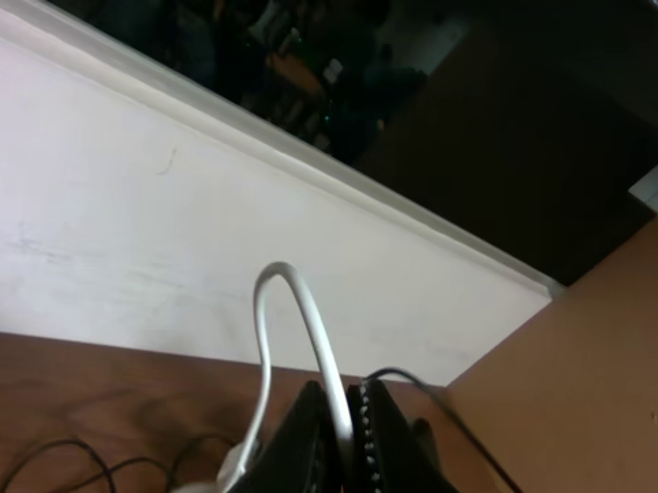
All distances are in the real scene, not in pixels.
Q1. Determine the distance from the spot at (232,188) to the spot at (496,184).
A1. 51.1 cm

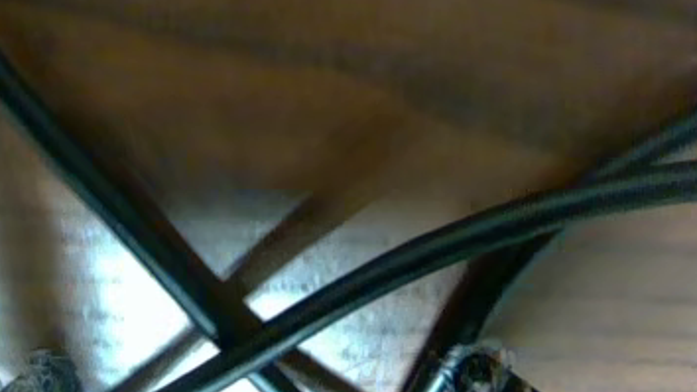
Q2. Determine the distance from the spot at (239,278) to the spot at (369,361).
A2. 2.4 cm

